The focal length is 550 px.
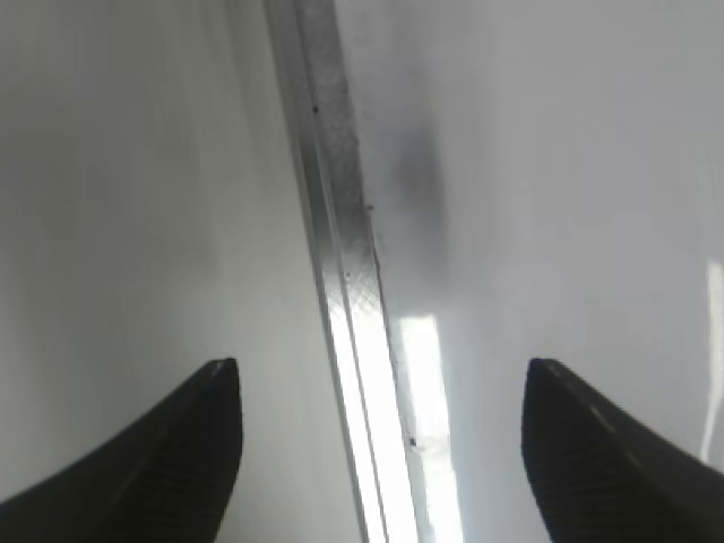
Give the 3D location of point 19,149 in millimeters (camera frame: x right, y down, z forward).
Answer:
(-101, -30, 166)

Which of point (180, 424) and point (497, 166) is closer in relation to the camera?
point (180, 424)

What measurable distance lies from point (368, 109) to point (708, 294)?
0.13 m

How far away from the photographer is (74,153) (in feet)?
0.55

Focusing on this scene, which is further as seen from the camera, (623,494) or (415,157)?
(415,157)

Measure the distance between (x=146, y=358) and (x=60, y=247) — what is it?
43 millimetres

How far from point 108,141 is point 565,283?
0.496 feet

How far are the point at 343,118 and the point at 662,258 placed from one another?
0.380ft

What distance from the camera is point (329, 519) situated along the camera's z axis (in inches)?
7.74

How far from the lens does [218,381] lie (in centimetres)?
10.6

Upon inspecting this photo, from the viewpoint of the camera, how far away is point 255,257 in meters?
0.18

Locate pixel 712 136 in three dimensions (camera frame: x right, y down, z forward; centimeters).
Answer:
(11.3, -3.8, 18.2)

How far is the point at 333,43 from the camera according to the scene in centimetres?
16.7

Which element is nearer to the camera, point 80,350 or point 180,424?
point 180,424

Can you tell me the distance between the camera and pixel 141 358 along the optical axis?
18.0 centimetres

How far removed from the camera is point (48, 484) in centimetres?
7.5

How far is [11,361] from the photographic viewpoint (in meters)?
0.18

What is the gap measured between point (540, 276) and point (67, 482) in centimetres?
14.9

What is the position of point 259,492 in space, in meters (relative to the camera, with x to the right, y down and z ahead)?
(-0.035, 0.082, 0.192)

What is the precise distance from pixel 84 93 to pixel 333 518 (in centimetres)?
16.1

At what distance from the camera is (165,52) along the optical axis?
0.17m
